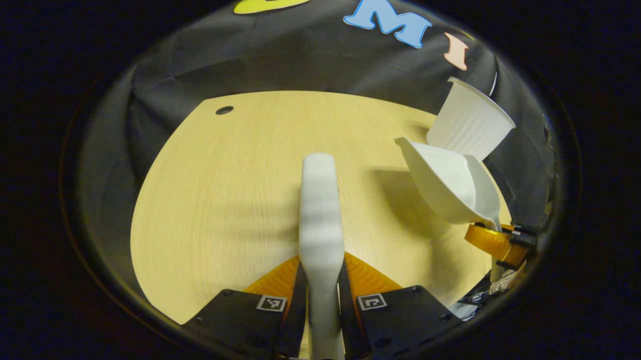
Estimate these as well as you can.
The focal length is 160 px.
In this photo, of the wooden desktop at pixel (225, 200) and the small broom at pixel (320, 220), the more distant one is the wooden desktop.
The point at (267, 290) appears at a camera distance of 78 mm.
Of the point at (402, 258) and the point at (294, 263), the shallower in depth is the point at (294, 263).
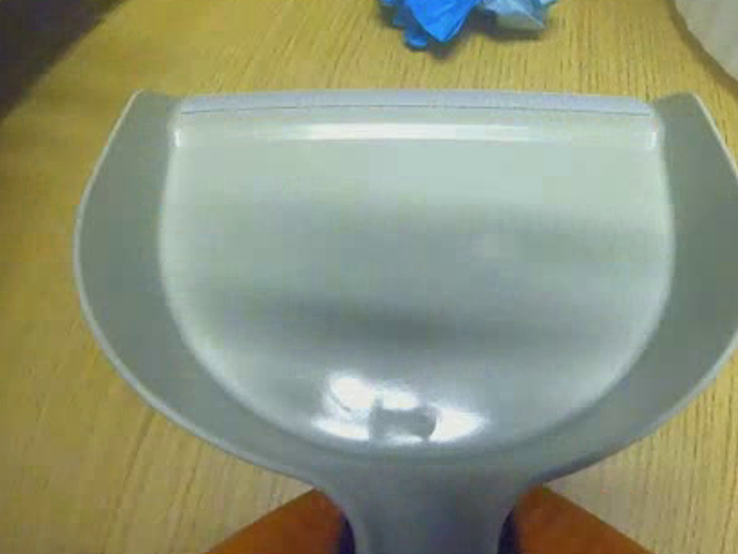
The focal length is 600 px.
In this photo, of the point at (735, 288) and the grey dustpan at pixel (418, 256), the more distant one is the grey dustpan at pixel (418, 256).
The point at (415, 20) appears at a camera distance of 213 mm.
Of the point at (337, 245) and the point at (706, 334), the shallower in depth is the point at (706, 334).
